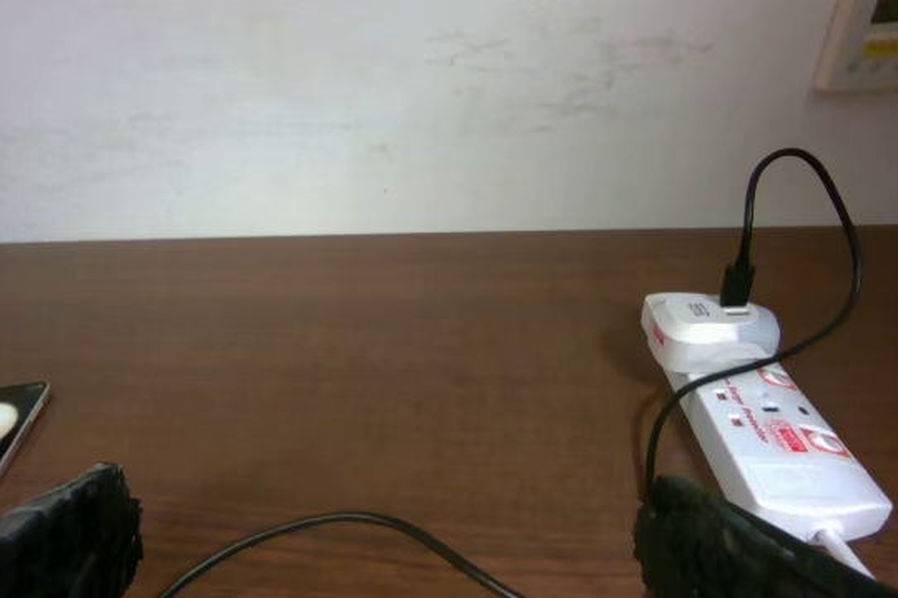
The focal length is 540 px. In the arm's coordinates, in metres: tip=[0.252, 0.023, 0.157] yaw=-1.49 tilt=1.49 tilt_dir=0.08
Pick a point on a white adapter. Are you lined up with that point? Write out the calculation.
White adapter: at (790, 474)
Where the gripper would land if lowered vertically: below the picture
Gap right in the picture ≈ 0.188 m
Gap up in the picture ≈ 0.124 m
Picture right, in the arm's axes = (cos(yaw), sin(yaw)) = (cos(-1.49), sin(-1.49)) = (0.081, -0.997)
Picture up, in the arm's axes = (-sin(yaw), cos(yaw)) = (0.997, 0.081)
Move = gap right × picture right + gap up × picture up = 0.188 × (0.081, -0.997) + 0.124 × (0.997, 0.081) = (0.139, -0.177) m
Target = tip + move = (0.252, 0.023) + (0.139, -0.177) = (0.391, -0.154) m
Length of the move = √(0.139² + (-0.177)²) = 0.225 m
Lined up (within 0.02 m)? 0.225 ≥ 0.02, so no
